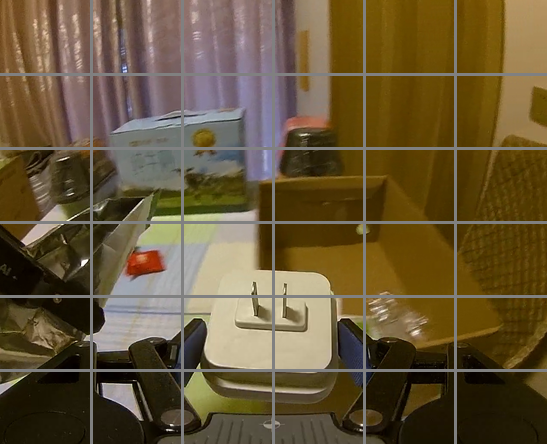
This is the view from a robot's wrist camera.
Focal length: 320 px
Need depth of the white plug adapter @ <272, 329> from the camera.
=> 12.2 cm
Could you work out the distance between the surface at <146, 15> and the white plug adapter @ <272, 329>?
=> 164.8 cm
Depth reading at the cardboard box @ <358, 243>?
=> 56.4 cm
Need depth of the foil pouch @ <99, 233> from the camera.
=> 16.5 cm
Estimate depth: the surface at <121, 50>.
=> 130.1 cm
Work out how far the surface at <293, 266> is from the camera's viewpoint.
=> 52.2 cm
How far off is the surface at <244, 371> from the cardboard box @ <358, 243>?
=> 48.3 cm
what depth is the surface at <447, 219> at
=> 90.8 cm
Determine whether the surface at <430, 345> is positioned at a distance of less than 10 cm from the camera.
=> No
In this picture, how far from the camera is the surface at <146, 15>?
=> 124.3 cm
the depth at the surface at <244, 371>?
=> 10.9 cm
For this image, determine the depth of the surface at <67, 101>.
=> 139.5 cm
